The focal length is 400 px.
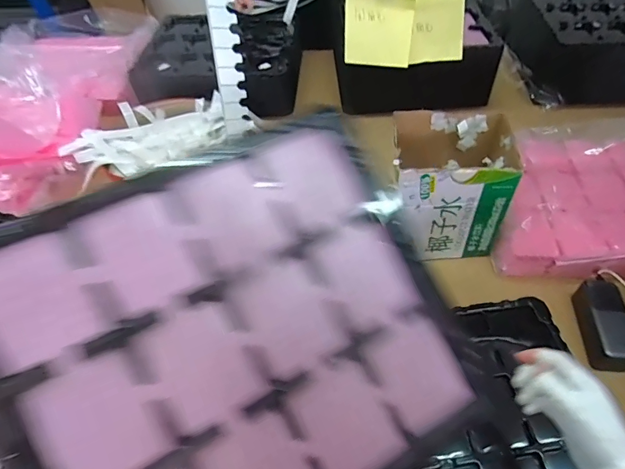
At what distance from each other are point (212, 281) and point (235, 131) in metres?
0.242

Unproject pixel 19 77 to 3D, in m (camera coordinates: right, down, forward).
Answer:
(-0.669, -0.359, 1.011)

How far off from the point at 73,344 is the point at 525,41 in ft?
3.919

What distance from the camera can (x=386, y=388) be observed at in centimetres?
35.8

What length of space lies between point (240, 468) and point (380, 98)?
936 millimetres

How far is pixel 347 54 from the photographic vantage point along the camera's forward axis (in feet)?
1.600

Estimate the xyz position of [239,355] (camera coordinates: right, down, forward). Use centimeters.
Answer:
(-6.1, 10.4, 34.2)

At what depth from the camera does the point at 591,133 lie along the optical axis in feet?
2.903

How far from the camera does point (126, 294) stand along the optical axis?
339 mm

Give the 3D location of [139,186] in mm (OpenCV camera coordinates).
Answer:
(-147, -40, 363)

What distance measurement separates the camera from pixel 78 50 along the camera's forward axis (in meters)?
1.095

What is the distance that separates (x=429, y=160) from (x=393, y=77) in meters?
0.400

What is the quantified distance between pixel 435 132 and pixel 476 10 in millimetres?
529

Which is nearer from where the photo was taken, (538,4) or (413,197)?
(413,197)

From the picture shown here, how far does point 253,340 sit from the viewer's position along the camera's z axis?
34.7 cm

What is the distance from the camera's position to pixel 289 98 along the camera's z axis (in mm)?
1031

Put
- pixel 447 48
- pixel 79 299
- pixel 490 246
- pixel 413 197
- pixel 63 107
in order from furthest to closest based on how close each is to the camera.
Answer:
pixel 63 107, pixel 490 246, pixel 413 197, pixel 447 48, pixel 79 299

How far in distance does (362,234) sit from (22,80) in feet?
3.302

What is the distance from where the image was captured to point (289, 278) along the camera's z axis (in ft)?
1.205

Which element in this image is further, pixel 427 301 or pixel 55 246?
pixel 427 301

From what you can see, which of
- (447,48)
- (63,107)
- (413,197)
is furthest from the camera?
(63,107)

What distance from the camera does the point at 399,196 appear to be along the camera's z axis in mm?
585
